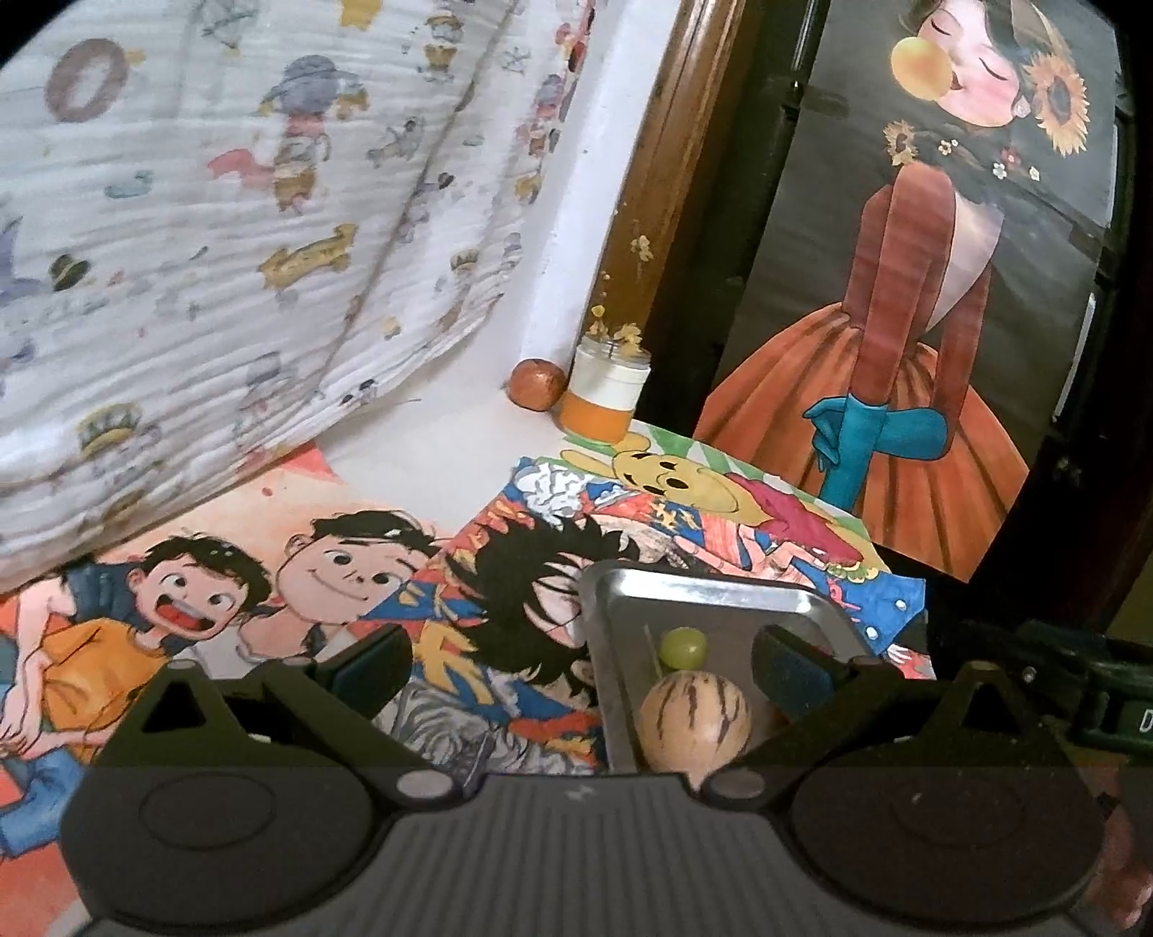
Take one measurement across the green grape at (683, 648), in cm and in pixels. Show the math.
Physical size ≈ 2.7 cm
Opposite edges: (659, 648), (707, 648)
Size in the image = 707 - 659 = 48 px
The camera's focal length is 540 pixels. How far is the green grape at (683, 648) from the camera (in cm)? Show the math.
Depth = focal length * physical size / size in the image = 540 * 2.7 / 48 = 30.4 cm
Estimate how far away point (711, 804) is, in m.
0.056
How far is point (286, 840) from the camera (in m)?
0.043
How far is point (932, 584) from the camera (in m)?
0.823
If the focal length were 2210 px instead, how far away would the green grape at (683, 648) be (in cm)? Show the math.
Depth = focal length * physical size / size in the image = 2210 * 2.7 / 48 = 124.3 cm
